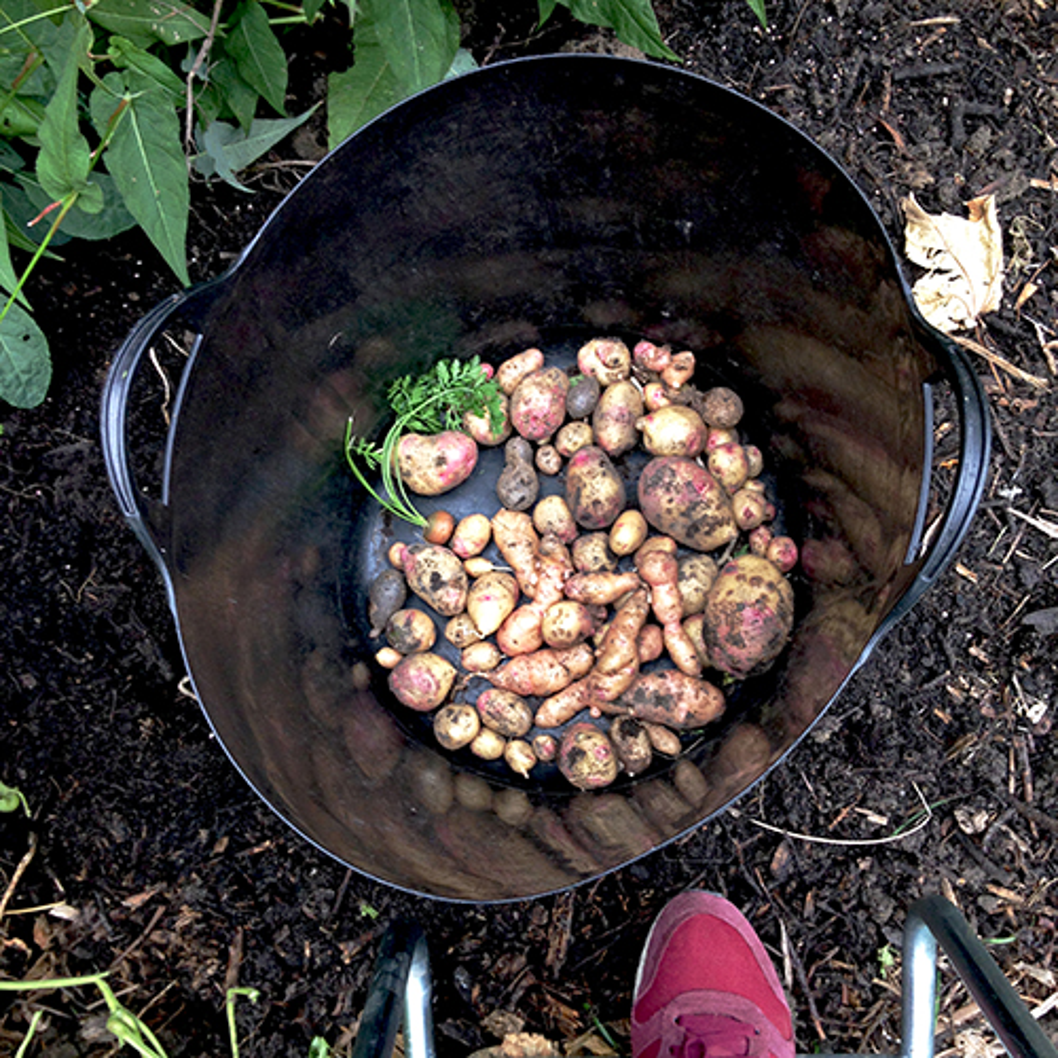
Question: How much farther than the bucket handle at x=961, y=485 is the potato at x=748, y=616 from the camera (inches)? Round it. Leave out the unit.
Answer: 6

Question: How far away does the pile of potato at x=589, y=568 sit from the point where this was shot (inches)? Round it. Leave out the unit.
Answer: 30

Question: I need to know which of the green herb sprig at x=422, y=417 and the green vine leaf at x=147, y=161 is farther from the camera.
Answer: green herb sprig

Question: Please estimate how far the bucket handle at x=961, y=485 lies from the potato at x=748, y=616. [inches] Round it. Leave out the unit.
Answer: 7

